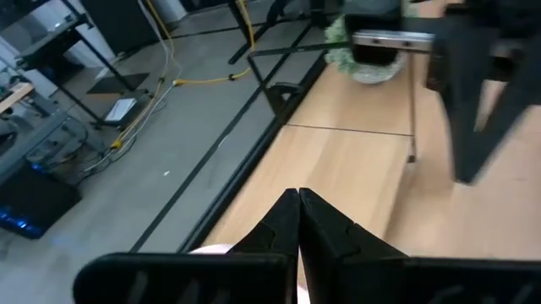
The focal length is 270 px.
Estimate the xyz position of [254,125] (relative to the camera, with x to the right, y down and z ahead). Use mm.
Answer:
(-140, -221, 2043)

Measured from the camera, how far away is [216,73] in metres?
2.919

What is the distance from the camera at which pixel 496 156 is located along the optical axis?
12.82 inches

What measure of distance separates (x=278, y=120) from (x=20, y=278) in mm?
2457

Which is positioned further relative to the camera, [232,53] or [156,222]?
[232,53]

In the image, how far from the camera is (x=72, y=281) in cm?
168.9

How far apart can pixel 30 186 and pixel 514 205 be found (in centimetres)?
269.3

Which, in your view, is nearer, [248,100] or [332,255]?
[332,255]

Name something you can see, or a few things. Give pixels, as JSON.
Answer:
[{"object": "pink slides", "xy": [211, 250]}]

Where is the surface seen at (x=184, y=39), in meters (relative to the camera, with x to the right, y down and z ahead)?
(-1.355, -1.784, 4.190)

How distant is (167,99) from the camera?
9.787 feet

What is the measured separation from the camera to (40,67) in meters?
2.633

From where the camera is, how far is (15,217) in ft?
6.531

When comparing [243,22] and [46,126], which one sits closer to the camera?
[46,126]

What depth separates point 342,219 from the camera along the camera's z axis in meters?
0.077

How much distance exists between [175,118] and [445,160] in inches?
100.43

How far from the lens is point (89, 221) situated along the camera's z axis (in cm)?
202.8

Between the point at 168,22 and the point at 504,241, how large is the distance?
537.4 centimetres
